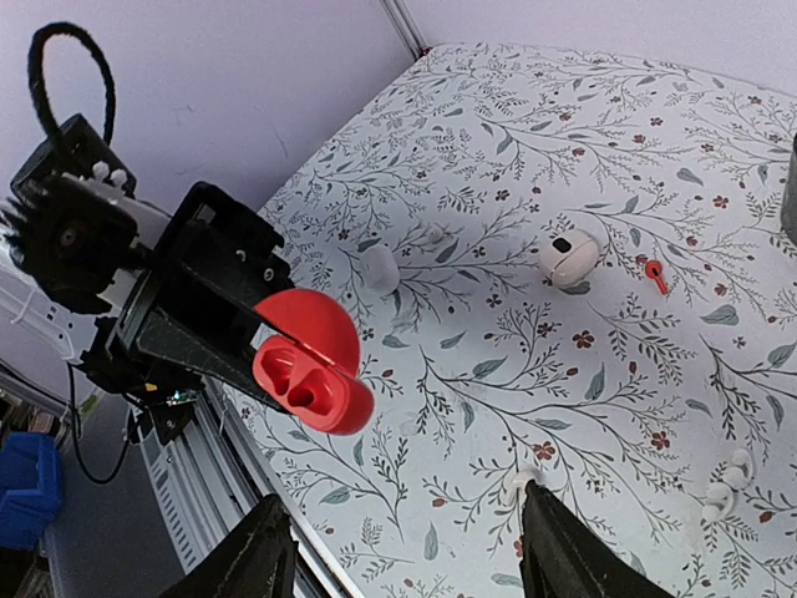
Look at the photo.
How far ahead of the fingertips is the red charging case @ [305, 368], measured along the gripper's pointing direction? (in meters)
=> 0.053 meters
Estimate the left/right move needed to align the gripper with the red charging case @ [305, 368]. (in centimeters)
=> 3.3 centimeters to the left
